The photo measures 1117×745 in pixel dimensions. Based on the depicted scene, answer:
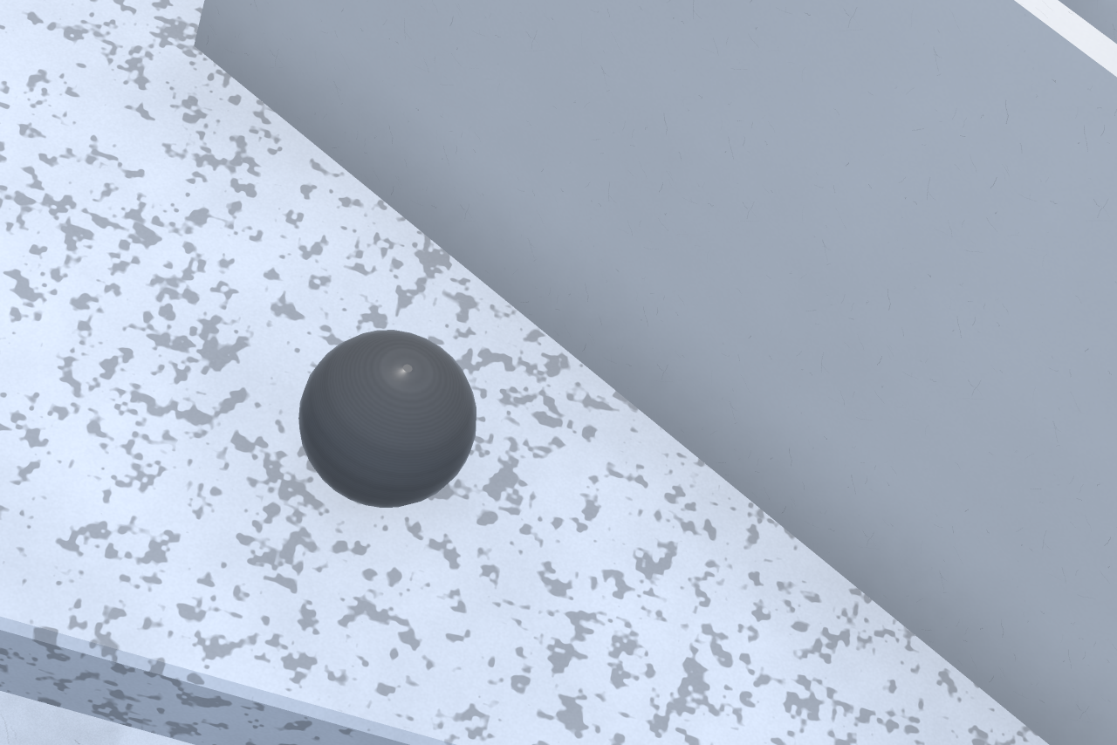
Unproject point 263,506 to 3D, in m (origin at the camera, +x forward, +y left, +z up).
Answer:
(0.575, 0.066, -0.030)

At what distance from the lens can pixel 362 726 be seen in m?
0.551

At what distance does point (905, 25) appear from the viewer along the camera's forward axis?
0.501m

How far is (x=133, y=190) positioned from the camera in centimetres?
61.6

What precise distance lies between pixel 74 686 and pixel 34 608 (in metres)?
0.022

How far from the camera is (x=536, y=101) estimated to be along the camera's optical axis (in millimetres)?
580

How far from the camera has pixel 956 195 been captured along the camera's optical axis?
51.8cm

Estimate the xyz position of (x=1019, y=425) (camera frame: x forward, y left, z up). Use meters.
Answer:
(0.543, -0.098, -0.011)

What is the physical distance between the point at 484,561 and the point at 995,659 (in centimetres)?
12.0

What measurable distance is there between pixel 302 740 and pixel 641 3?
17.6 cm

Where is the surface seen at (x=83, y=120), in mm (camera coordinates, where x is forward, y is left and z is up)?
(624, 116, 61)

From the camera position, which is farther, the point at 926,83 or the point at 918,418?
the point at 918,418

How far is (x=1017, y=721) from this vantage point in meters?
0.597

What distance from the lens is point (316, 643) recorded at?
558 millimetres

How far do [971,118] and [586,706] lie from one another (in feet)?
0.520

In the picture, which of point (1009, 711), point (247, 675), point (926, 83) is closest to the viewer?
point (926, 83)

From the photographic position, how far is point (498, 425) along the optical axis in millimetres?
605

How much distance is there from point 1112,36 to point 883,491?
19.7 centimetres

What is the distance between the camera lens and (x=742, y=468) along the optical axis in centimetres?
60.8

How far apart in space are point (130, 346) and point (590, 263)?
0.356ft

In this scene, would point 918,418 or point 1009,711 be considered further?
point 1009,711

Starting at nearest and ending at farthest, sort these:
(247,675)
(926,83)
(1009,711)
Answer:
(926,83)
(247,675)
(1009,711)

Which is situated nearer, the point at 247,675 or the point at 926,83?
the point at 926,83
